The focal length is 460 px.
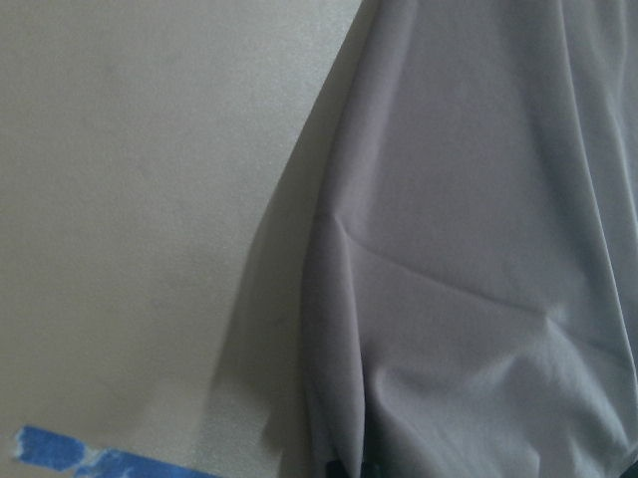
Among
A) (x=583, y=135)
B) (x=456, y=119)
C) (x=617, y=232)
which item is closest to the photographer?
(x=456, y=119)

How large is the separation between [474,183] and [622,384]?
0.19 m

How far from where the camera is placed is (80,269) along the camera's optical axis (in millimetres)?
144

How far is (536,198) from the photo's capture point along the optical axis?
0.27m

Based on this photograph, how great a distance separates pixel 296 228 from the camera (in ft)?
0.61

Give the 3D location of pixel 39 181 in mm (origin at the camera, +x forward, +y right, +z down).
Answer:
(139, -84, -18)

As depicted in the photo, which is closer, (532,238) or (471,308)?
(471,308)

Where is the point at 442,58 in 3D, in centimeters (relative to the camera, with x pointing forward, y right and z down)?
(22.7, 6.0, -9.0)

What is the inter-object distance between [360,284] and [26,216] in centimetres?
12.6

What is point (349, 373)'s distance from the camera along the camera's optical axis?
174 millimetres

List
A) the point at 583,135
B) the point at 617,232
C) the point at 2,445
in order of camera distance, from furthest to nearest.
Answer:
the point at 617,232, the point at 583,135, the point at 2,445

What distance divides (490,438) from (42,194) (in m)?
0.24

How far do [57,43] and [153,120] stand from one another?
0.04 meters

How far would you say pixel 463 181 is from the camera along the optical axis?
0.769ft

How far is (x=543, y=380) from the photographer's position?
0.27 metres

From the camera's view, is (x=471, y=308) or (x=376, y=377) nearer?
(x=376, y=377)

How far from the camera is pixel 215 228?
0.17 meters

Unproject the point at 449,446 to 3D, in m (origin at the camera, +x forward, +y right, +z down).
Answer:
(0.229, 0.064, 0.101)

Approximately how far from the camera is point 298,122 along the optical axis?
18.5 centimetres

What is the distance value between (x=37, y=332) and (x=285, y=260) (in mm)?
86

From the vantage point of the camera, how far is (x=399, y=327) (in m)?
0.21

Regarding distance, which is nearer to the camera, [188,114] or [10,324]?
[10,324]

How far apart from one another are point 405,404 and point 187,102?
15.9cm
